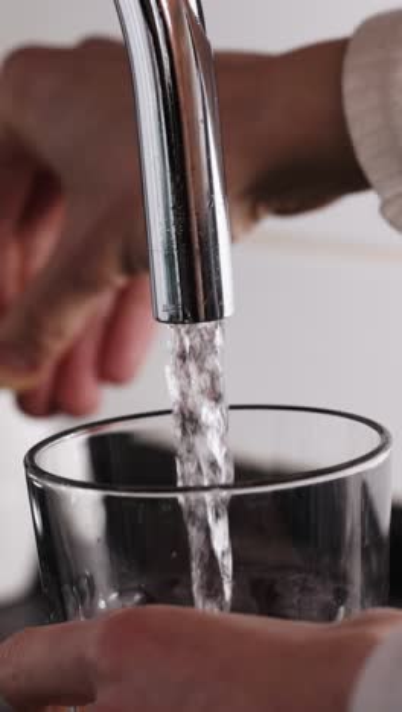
**Question:** In this picture, how far from the camera is the clear drinking glass?
**Answer:** About 462 mm.

